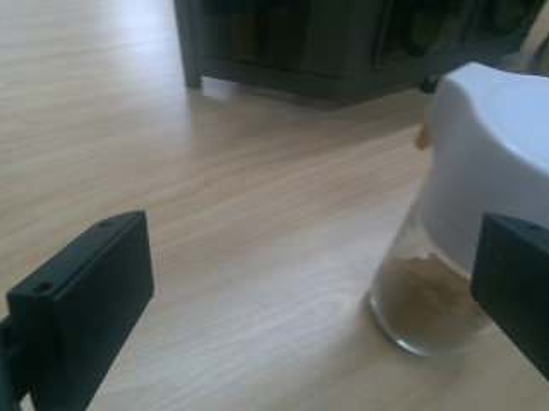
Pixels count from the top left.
The image puts pixel (278, 261) at a depth of 21 cm.
The image puts pixel (162, 358) at a depth of 17 cm.
The image puts pixel (132, 194) at a depth of 24 cm.
